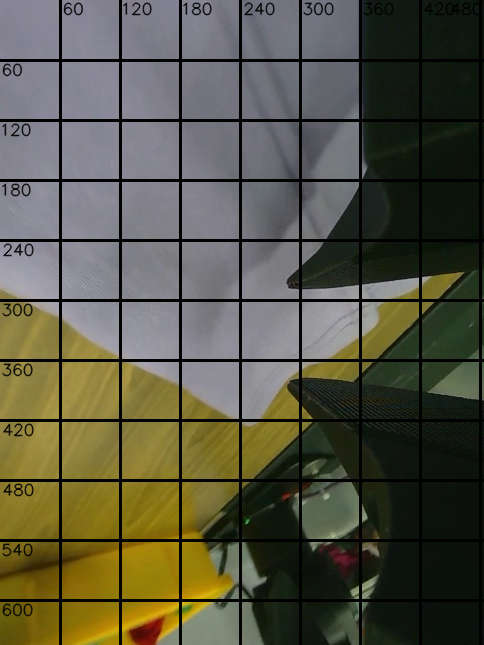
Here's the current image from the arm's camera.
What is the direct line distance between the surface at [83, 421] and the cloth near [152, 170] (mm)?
about 141 mm

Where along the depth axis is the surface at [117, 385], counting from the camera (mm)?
about 196 mm

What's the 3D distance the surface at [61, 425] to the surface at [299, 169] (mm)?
about 166 mm

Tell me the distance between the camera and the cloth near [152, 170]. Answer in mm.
about 122 mm

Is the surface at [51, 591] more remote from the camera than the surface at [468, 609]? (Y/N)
Y

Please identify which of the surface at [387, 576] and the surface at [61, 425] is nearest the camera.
the surface at [387, 576]

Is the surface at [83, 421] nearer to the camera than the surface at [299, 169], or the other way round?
the surface at [299, 169]

